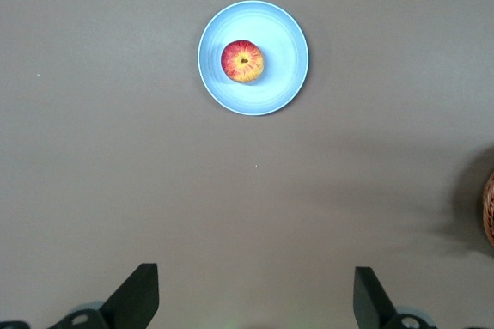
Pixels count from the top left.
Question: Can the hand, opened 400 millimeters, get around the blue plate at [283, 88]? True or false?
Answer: true

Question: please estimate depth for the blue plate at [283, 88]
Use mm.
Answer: 616 millimeters

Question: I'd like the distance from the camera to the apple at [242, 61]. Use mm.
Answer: 560 millimeters

